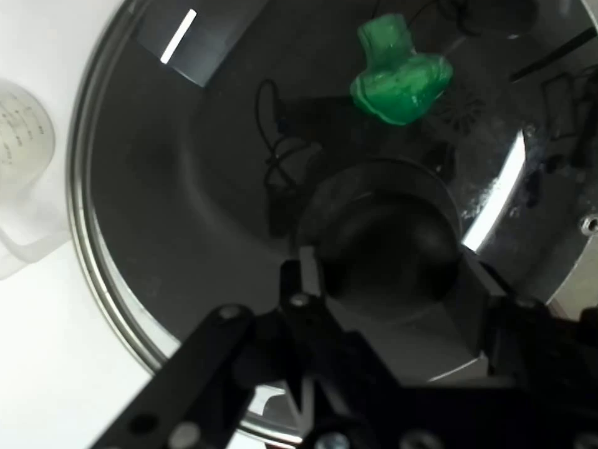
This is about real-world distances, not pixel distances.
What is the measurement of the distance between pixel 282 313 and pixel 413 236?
5.6 cm

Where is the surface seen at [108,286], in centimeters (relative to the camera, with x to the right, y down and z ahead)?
(-8.8, 2.9, 21.0)

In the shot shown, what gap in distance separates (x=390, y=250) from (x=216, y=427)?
0.271 ft

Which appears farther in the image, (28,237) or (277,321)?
(28,237)

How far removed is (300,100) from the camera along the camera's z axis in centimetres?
30.3

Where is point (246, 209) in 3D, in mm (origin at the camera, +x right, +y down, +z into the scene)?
(-38, -11, 327)

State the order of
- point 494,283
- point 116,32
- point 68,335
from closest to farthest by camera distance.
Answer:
point 494,283 → point 116,32 → point 68,335

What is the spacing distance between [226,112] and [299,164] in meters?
0.060

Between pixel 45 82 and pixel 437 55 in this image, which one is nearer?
pixel 437 55

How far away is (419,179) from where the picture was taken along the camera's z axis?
0.550ft

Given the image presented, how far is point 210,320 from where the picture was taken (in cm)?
11.5

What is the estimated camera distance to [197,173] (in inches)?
12.32

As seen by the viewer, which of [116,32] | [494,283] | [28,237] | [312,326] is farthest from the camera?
[28,237]

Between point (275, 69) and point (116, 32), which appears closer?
point (116, 32)

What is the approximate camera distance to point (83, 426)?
426 millimetres

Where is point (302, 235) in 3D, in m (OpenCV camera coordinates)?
(0.001, 0.004, 0.171)

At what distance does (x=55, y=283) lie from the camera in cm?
36.5

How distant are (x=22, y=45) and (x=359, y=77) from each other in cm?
22.0

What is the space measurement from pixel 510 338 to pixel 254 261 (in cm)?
23.4

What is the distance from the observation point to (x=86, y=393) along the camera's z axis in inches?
16.14

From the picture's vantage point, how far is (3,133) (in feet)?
0.821

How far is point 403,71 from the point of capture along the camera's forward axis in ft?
0.896

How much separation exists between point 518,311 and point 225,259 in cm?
23.1
